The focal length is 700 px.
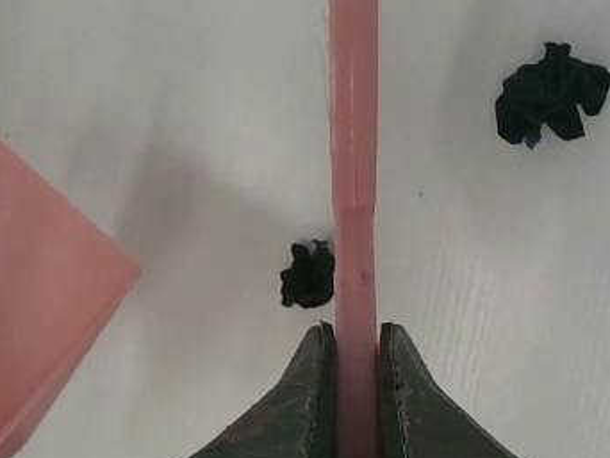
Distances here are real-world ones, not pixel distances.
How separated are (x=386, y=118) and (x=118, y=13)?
7.11 inches

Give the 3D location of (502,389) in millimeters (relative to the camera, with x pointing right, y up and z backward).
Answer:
(99, -81, -342)

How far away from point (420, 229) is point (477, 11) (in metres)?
0.113

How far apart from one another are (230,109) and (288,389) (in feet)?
1.018

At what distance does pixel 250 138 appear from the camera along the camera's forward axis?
397mm

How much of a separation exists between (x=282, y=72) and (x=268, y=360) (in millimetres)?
160

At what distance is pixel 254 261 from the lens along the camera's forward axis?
1.303 feet

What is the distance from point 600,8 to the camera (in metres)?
0.320

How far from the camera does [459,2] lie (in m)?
0.348

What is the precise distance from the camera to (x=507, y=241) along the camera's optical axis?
1.116ft

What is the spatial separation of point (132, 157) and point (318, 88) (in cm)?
12.4

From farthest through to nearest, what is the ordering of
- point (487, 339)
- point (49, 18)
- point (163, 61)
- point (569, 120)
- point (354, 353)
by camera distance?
point (49, 18), point (163, 61), point (487, 339), point (569, 120), point (354, 353)

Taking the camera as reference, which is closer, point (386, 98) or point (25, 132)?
point (386, 98)

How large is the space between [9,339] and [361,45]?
0.804 feet

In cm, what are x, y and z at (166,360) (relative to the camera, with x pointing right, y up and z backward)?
(-8.0, -7.8, -42.1)

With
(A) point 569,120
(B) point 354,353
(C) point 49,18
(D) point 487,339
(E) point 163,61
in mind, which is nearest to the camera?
(B) point 354,353

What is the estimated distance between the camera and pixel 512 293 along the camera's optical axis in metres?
0.339

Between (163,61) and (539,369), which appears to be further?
(163,61)

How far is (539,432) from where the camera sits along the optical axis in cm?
33.5

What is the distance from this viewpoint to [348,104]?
14.0 centimetres

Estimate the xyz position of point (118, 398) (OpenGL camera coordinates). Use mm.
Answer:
(-112, -103, -436)

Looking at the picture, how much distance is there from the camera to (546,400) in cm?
33.3
